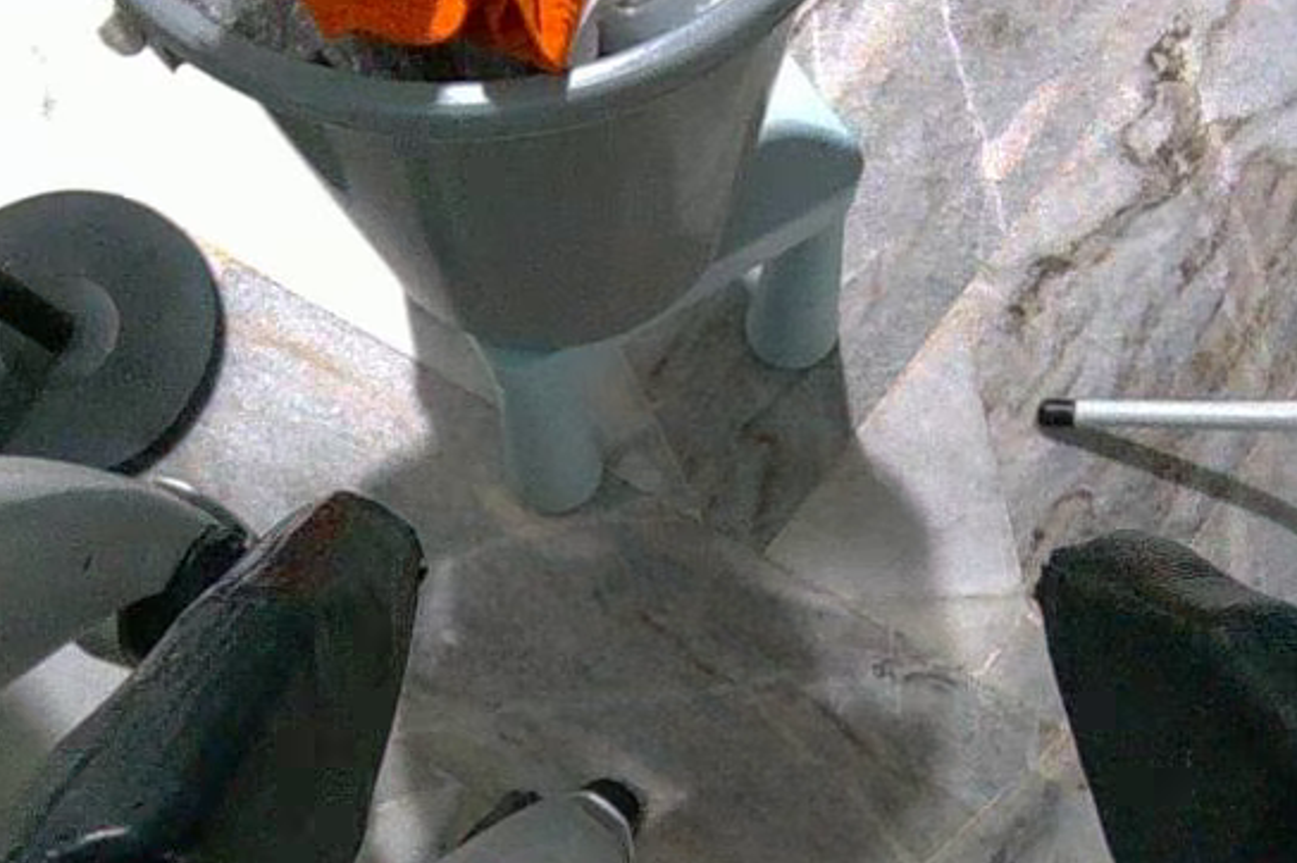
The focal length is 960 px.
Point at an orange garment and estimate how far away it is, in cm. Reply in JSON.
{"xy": [523, 13], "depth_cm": 31.3}
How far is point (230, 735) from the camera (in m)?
0.06
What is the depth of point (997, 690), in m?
0.84
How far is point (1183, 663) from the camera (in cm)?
7.5
